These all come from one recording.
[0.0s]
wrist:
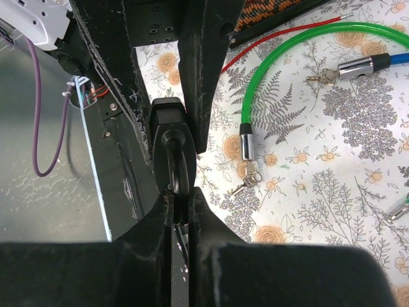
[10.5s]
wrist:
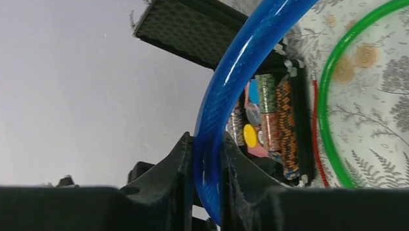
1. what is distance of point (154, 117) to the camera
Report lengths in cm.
75.9
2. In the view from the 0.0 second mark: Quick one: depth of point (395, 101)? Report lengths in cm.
39.2
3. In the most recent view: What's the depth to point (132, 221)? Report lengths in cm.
4.1
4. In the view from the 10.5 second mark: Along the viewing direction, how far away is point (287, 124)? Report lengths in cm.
44.8
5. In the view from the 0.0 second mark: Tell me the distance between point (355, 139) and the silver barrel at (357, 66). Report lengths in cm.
9.9
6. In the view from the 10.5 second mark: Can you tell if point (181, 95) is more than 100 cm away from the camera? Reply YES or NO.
NO
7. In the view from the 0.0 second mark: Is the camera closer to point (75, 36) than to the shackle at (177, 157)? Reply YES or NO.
NO
